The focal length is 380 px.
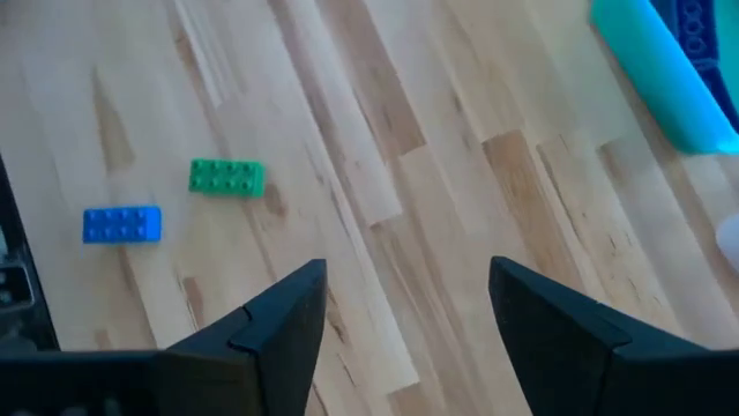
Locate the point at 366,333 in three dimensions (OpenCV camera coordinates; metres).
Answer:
(-0.010, 0.113, 0.338)

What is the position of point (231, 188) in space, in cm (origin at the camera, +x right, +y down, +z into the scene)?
(-13.3, -1.8, 34.0)

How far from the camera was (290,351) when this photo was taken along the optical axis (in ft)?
0.242

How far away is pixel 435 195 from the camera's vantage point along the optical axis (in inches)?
13.54

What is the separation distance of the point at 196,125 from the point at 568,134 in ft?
1.166

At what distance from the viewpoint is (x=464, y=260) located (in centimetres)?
33.7

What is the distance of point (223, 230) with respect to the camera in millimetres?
358

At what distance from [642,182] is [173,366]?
390 mm

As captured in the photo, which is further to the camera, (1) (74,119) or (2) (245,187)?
(1) (74,119)

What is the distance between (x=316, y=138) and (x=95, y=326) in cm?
28.3

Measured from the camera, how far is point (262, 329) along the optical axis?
0.065 m

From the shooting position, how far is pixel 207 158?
0.365m

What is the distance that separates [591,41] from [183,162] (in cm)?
40.7

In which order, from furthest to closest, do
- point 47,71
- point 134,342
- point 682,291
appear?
point 47,71
point 134,342
point 682,291

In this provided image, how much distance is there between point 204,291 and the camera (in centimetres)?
35.4

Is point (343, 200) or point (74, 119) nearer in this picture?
point (343, 200)

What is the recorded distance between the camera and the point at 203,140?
0.367 meters
